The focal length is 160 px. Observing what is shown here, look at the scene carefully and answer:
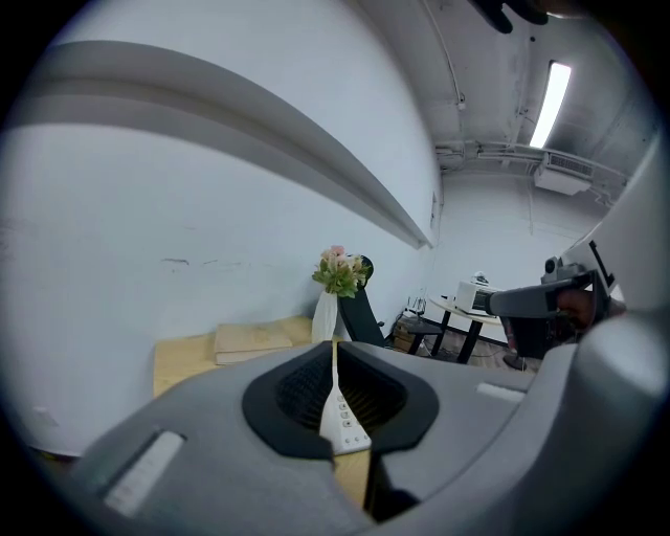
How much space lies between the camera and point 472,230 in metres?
2.386

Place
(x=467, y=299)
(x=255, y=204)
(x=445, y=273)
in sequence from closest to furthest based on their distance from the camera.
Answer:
(x=255, y=204) → (x=467, y=299) → (x=445, y=273)

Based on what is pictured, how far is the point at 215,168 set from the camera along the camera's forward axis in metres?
0.370

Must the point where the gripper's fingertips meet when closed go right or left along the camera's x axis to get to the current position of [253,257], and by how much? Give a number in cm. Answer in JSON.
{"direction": "left", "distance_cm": 30.8}

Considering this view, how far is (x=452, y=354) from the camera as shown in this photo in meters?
1.765

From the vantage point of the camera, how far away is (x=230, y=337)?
405 millimetres

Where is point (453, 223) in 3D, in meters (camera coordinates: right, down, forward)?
(2.311, -0.825, 2.615)

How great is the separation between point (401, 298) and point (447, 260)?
1444 mm

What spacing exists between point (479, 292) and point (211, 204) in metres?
1.831

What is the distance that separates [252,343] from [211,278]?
24.8 cm

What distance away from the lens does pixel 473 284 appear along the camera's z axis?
3.683 ft

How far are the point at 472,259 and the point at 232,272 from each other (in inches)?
134.88

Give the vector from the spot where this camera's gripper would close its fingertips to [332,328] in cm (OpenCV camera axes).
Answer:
(-1.9, 15.2, 38.4)

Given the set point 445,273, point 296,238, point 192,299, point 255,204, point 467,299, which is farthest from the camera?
point 445,273

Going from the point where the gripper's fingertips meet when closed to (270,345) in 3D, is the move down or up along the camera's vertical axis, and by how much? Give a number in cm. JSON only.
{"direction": "down", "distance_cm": 18.6}

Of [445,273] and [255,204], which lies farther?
[445,273]

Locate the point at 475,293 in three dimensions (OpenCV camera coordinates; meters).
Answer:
(1.213, 0.244, 1.092)

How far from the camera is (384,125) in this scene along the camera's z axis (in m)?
0.744

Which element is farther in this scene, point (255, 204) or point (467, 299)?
point (467, 299)

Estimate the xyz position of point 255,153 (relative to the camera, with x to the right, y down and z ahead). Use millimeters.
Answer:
(-280, -395, 450)

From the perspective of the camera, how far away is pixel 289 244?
2.118 feet

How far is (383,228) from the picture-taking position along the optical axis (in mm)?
1286

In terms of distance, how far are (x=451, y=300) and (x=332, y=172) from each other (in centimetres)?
182.2

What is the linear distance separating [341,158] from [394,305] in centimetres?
175.4

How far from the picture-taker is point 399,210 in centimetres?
120.3

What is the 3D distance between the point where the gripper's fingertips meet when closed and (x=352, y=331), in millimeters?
509

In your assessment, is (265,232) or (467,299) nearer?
(265,232)
